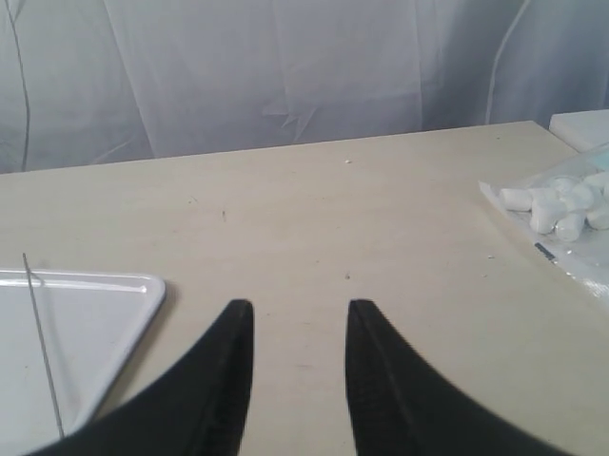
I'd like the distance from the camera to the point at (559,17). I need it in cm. About 73.8 cm.
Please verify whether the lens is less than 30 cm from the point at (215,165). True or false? False.
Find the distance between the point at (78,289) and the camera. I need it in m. About 0.441 m.
